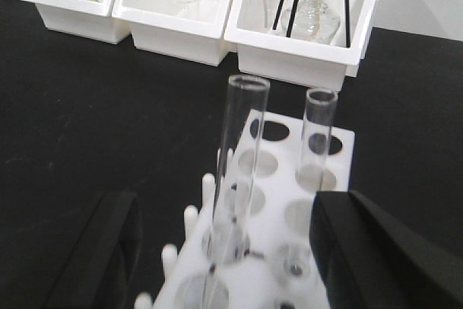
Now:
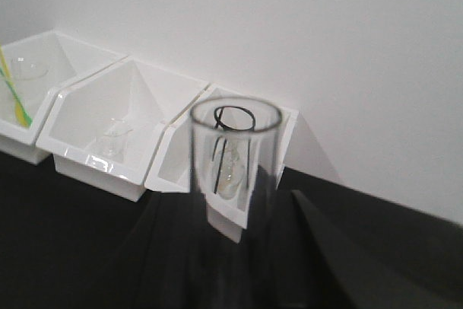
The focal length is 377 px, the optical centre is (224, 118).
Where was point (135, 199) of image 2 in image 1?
[216, 64]
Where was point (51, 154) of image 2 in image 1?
[128, 32]
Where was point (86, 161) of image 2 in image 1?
[162, 24]
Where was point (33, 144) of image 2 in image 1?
[109, 15]
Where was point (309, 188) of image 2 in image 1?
[407, 44]
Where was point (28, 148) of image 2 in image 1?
[105, 22]
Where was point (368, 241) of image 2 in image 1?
out of view
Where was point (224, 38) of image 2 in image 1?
out of view
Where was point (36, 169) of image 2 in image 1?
[116, 47]
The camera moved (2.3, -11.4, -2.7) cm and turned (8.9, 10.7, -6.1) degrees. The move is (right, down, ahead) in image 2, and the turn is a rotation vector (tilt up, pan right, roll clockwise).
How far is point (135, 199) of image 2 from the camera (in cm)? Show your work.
In image 1: (216, 64)
Lens distortion: small
Corrected for the turn = (216, 64) rotated by (-8.9, -10.7, 6.1) degrees = (148, 118)
Disparity in y = 118 - 199 = -81 px
Pixels from centre = 118 - 118 = 0 px
Depth = (focal length * move down - pixels from centre * move ahead) / disparity = (377 * (-11.4) - 0 * (-2.7)) / (-81) = (-4297.8 - 0) / (-81) = -4297.8 / (-81) = 53.1 cm
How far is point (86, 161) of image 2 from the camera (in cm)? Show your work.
In image 1: (162, 24)
Lens distortion: small
Corrected for the turn = (162, 24) rotated by (-8.9, -10.7, 6.1) degrees = (97, 72)
Disparity in y = 72 - 161 = -89 px
Pixels from centre = 72 - 118 = -46 px
Depth = (focal length * move down - pixels from centre * move ahead) / disparity = (377 * (-11.4) - (-46) * (-2.7)) / (-89) = (-4297.8 - 124.2) / (-89) = -4422 / (-89) = 49.7 cm
